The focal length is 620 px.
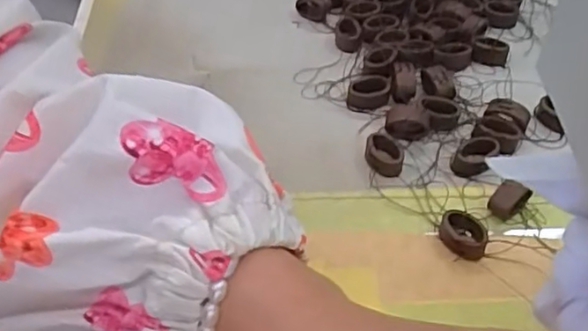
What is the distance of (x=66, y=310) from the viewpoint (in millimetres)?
205

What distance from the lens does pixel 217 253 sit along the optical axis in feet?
0.606

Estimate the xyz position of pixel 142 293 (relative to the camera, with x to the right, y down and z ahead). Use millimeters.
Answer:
(-47, 40, 195)

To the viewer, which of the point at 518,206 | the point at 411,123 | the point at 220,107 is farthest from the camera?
the point at 411,123

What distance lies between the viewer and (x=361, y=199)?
0.273 m

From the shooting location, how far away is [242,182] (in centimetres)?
19.7

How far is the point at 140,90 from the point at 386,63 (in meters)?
0.155

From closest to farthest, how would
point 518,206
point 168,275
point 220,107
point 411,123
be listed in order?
point 168,275 → point 220,107 → point 518,206 → point 411,123

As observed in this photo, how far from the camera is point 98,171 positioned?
7.44 inches

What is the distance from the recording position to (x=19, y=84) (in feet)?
0.696

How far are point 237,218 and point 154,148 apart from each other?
0.106ft

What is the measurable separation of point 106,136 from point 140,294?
5.0cm

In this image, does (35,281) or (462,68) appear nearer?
(35,281)

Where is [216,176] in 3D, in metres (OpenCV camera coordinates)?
(-0.024, 0.003, 0.193)

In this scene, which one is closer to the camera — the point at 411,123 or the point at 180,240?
the point at 180,240

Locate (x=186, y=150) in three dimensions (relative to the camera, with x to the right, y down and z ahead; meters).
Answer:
(-0.032, -0.004, 0.188)

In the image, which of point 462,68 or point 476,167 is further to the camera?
point 462,68

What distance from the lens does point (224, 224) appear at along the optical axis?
0.188 m

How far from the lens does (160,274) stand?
18.7 cm

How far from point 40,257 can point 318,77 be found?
176 millimetres

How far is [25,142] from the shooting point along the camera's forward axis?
199 millimetres

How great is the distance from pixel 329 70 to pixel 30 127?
6.59 inches

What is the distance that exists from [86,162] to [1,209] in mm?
38
